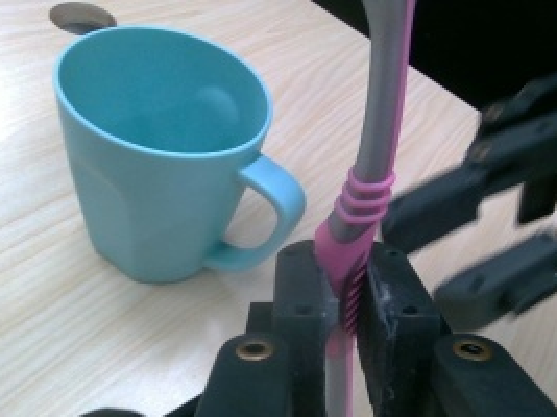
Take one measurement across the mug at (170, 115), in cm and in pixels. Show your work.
Physical span ≈ 11.8 cm
Endpoints: (149, 29), (208, 267)
Span in the image = √((208 - 149)² + (267 - 29)²) = 245 px
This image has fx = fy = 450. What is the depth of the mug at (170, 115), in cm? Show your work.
Distance from the camera = focal length · physical span / span in the image = 450 · 11.8 / 245 = 21.7 cm
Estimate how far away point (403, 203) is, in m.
0.149
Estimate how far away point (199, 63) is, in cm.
22.2
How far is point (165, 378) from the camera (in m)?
0.217
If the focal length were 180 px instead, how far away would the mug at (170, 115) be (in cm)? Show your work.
Distance from the camera = focal length · physical span / span in the image = 180 · 11.8 / 245 = 8.7 cm
